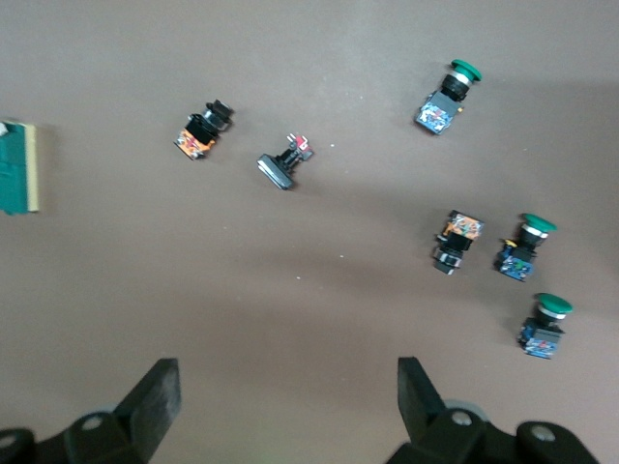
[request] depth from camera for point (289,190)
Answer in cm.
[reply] 49.0 centimeters
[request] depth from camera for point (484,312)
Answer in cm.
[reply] 50.2 centimeters
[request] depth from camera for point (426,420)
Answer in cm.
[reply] 11.3 centimeters
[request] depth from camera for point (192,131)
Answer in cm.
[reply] 45.7 centimeters
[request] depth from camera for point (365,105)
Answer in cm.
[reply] 45.3 centimeters
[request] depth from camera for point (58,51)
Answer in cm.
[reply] 47.8 centimeters
